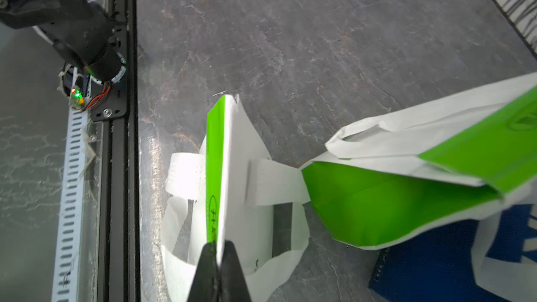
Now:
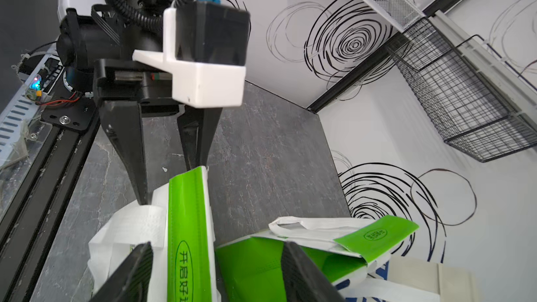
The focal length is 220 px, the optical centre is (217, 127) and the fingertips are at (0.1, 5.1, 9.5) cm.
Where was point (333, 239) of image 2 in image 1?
[423, 151]
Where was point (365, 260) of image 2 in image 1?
[494, 189]
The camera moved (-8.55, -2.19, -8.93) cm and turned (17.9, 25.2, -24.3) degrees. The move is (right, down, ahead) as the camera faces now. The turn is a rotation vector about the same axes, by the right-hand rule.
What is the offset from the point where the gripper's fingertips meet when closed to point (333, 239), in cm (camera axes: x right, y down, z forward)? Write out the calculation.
Match in image 1: (423, 151)
Lens distortion: small
With the camera's turn undone = (423, 151) rotated by (-17.9, -25.2, 24.3) degrees = (268, 266)
Disparity in x = 268 − 333 = -65 px
Pixels from centre = 268 − 217 = 51 px
Depth = (focal length × move right − pixels from centre × move ahead) ÷ disparity = (220 × (-8.55) − 51 × (-8.93)) ÷ (-65) = (-1881 − (-455.43)) ÷ (-65) = -1425.57 ÷ (-65) = 21.9 cm
Right of the camera ≈ 11.6 cm
Down from the camera ≈ 10.4 cm
From the fingertips = (right, down, depth) − fingertips = (11.6, 10.4, 21.9) − (0.1, 5.1, 9.5) = (11.5, 5.3, 12.4) cm
If I closed now, would that point be between the fingertips? no
